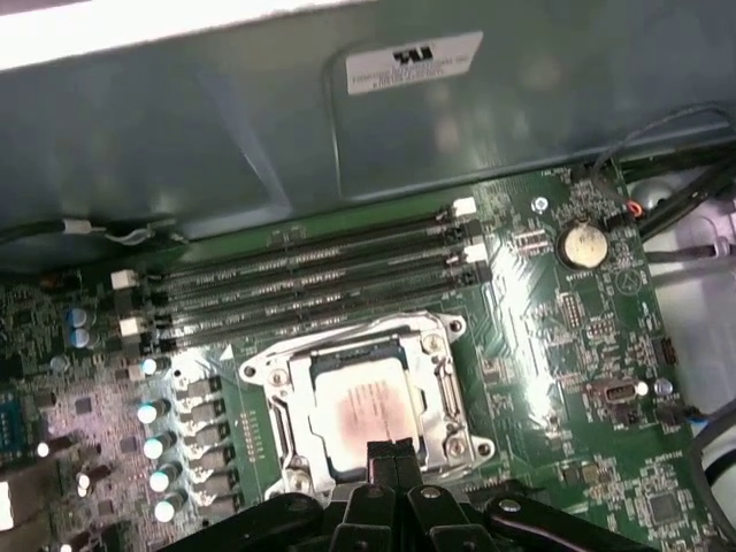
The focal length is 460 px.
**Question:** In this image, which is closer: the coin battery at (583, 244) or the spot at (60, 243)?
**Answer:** It looks like the spot at (60, 243) is nearer.

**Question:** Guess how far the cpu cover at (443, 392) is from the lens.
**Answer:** Somewhere near 7.8in.

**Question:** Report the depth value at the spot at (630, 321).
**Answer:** That's 8.3in.

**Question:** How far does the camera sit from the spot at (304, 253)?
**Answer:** 8.1in.

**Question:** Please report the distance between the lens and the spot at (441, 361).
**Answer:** Estimated at 7.9in.

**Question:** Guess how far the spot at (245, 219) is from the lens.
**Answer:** Roughly 8.0in from the viewpoint.

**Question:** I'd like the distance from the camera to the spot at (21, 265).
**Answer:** Its depth is about 7.2in.

